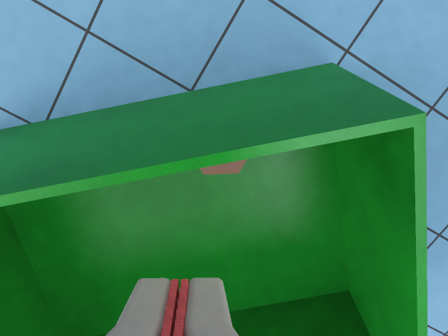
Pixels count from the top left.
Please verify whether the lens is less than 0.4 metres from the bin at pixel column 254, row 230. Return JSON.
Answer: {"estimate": true}
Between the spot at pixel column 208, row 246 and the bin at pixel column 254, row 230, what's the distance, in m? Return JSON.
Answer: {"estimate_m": 0.025}
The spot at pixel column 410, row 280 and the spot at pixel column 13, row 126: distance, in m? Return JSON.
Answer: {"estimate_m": 0.169}
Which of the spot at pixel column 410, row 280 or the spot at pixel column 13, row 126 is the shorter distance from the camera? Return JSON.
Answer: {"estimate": "spot at pixel column 410, row 280"}
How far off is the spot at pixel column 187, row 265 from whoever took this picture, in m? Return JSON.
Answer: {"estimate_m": 0.213}
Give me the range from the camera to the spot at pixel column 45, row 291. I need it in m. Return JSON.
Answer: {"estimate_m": 0.216}
